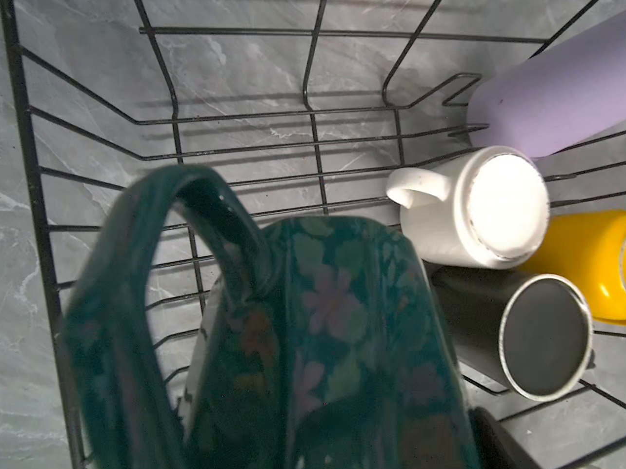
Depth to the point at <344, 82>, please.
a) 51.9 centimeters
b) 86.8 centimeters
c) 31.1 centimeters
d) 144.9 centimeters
c

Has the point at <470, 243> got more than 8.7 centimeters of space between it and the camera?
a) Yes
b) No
a

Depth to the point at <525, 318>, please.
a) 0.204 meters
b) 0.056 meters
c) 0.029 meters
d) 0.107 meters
a

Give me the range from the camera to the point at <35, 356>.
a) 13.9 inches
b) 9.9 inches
b

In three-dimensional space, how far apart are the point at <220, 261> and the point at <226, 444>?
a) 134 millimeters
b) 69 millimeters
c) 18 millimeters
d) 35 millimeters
d

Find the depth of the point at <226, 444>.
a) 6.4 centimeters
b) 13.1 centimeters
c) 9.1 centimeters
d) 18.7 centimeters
a

